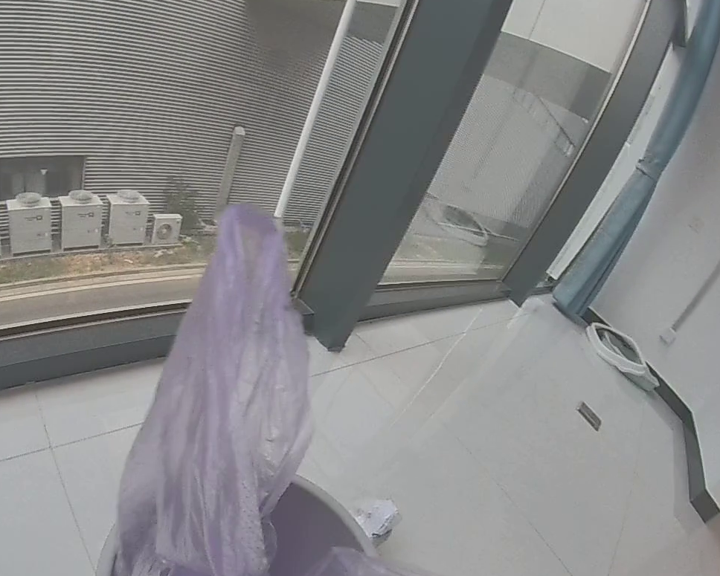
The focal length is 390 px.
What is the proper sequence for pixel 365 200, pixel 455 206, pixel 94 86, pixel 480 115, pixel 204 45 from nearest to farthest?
pixel 94 86
pixel 204 45
pixel 365 200
pixel 480 115
pixel 455 206

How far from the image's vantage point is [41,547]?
0.282 metres

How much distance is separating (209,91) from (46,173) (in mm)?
273

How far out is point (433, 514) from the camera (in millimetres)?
654

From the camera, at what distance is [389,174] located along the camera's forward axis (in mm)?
798

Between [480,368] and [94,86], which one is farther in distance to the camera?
[480,368]

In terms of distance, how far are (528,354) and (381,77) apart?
3.969ft

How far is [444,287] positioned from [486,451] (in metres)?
0.773

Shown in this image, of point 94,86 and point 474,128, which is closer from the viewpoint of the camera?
point 94,86

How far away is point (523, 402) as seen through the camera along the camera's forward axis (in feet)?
3.970

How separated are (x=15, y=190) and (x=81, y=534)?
1.607 ft

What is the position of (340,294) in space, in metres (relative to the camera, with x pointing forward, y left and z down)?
(0.895, 0.043, 0.015)

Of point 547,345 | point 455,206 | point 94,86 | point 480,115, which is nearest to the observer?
point 94,86

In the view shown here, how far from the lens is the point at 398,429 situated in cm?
81.0

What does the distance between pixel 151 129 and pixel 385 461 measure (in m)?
0.705

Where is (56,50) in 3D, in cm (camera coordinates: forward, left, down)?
(36.4, 33.8, -32.8)

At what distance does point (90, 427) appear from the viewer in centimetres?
45.7

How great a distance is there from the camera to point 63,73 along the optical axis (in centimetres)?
38.5

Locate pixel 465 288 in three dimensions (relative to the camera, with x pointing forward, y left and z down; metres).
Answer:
(1.708, -0.447, -0.008)

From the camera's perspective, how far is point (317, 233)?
0.905 m

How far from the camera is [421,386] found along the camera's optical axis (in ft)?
3.274

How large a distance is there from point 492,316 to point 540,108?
0.830 meters
